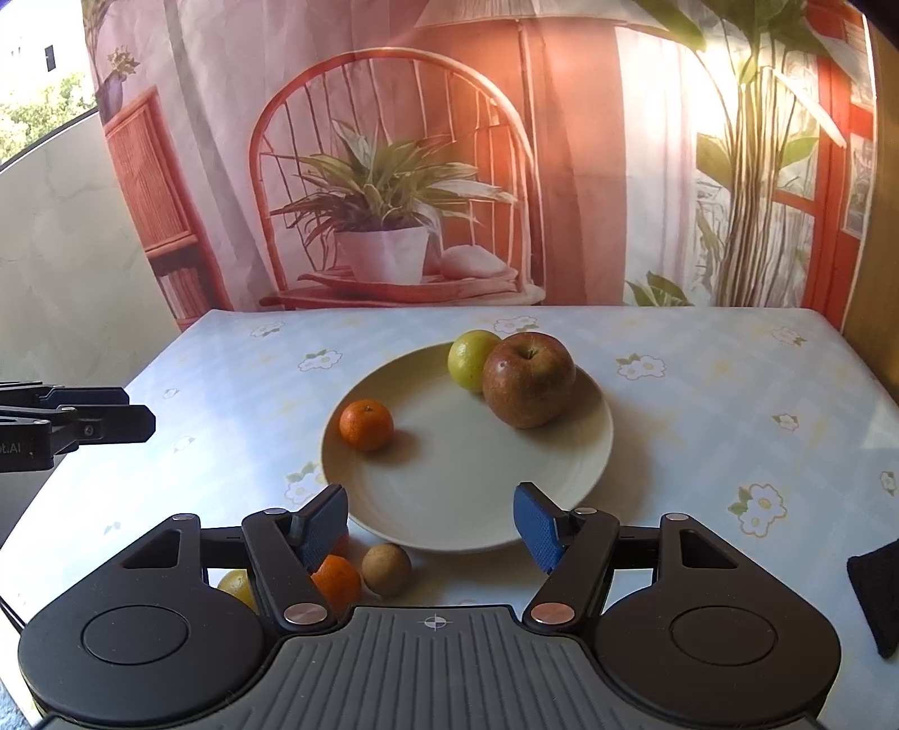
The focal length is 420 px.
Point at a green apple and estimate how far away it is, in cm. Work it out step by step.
Pixel: (471, 360)
Edges: (460, 386), (480, 330)
Size in pixels = sqrt((480 - 460)^2 + (386 - 330)^2) = 59 px
Physical size: about 4.5 cm
Distance = focal length * physical size / size in pixels = 420 * 4.5 / 59 = 32.0 cm
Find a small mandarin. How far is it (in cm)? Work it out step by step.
Pixel: (367, 425)
Edges: (354, 401), (378, 451)
Size in pixels = sqrt((378 - 354)^2 + (451 - 401)^2) = 55 px
Physical size: about 3.9 cm
Distance = focal length * physical size / size in pixels = 420 * 3.9 / 55 = 29.8 cm
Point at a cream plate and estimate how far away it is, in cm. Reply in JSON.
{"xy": [467, 494], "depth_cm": 25.8}
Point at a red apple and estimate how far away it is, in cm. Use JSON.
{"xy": [530, 379], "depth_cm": 25.9}
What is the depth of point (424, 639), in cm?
5.3
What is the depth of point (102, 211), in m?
0.686
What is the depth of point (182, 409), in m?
0.400
